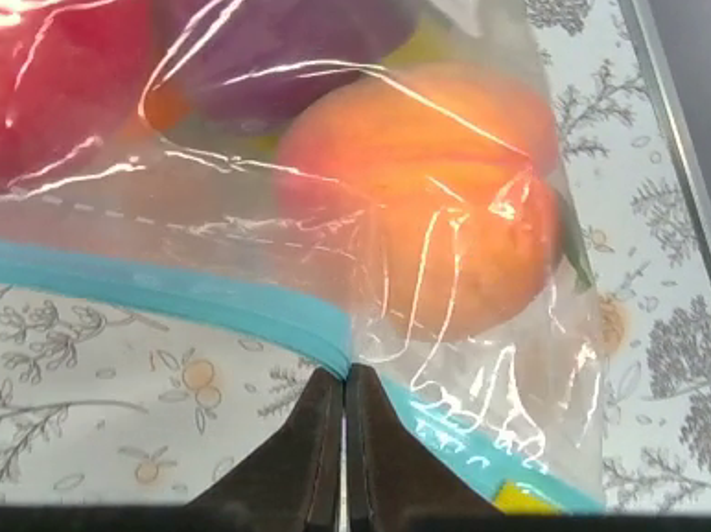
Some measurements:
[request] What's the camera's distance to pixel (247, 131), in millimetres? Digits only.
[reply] 280
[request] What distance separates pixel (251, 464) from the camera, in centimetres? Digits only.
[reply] 9.3
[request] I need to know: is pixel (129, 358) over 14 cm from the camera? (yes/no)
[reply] Yes
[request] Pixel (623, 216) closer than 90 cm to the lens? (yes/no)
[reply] Yes
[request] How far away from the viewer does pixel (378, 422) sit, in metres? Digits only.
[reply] 0.109
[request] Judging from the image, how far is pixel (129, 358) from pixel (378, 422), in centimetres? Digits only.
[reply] 19.5
